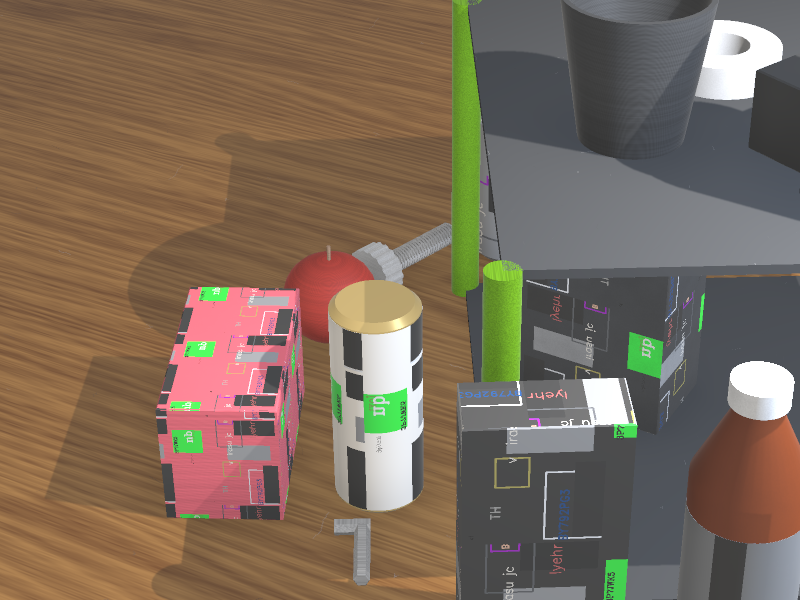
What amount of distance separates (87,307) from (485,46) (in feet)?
1.16

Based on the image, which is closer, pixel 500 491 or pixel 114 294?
pixel 500 491

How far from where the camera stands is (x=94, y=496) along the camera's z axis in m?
1.08

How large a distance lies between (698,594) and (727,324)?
0.35m

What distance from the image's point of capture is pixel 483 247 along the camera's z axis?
1295 millimetres

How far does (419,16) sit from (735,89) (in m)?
0.69

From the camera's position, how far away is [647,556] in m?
1.02

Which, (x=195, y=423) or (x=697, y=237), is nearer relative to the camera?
(x=697, y=237)

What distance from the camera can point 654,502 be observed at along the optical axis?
1.06m

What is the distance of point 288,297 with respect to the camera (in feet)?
3.66

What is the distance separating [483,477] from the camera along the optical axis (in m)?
0.85

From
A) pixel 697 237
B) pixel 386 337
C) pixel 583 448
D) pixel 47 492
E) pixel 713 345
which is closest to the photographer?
pixel 583 448

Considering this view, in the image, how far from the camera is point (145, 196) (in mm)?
1391

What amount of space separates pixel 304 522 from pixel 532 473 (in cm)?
24.5

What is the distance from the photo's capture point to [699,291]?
1112mm

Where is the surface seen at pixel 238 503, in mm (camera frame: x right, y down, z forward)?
(-94, 119, 1053)

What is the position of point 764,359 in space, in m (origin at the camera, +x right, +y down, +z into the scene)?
(0.239, 0.039, 1.183)
